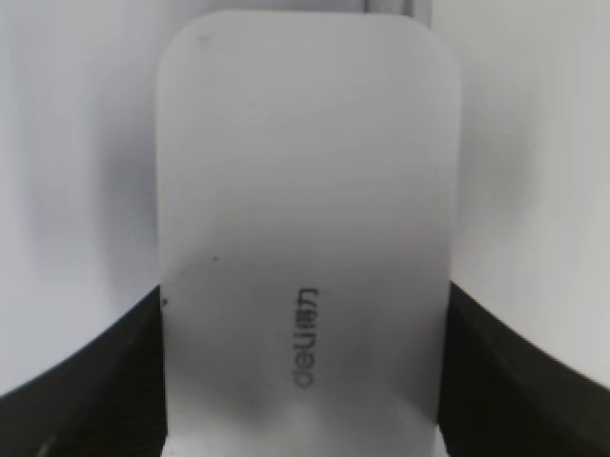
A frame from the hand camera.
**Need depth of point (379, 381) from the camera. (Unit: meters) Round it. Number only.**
0.10

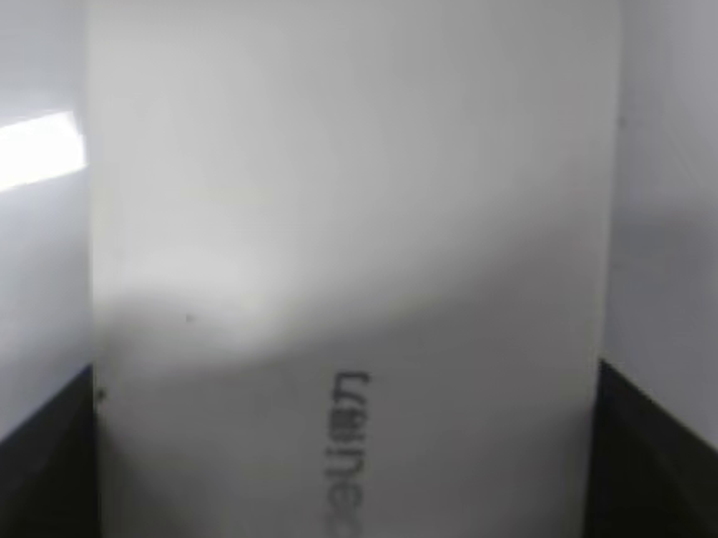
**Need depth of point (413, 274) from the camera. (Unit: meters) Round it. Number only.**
0.10

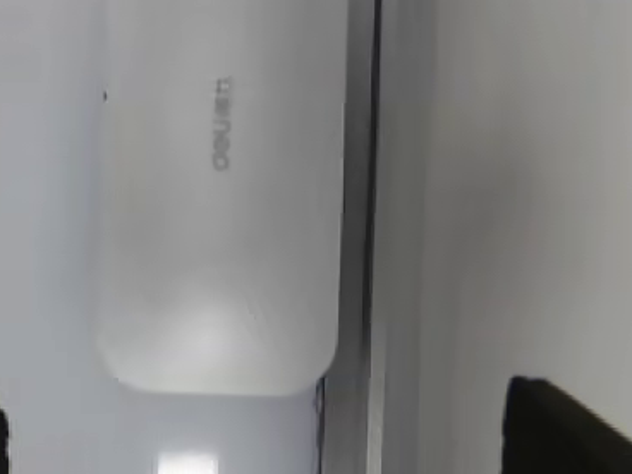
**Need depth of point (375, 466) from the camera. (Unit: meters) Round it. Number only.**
0.24

